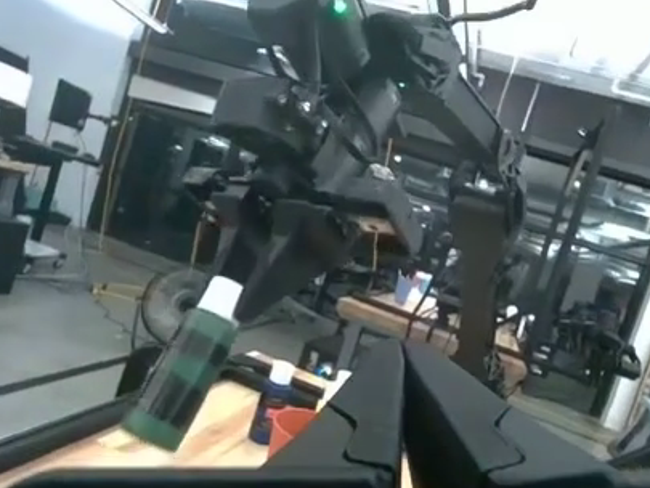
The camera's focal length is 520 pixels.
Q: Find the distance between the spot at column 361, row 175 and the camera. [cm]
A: Roughly 32.5 cm from the viewpoint.
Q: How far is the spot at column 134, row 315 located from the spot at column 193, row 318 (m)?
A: It's about 3.837 m.
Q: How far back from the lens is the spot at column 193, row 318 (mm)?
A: The depth is 301 mm.
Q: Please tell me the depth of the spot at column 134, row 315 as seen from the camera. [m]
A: Close to 3.875 m.
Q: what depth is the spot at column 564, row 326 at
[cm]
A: 216.6 cm from the camera.
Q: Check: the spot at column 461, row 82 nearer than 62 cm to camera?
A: yes
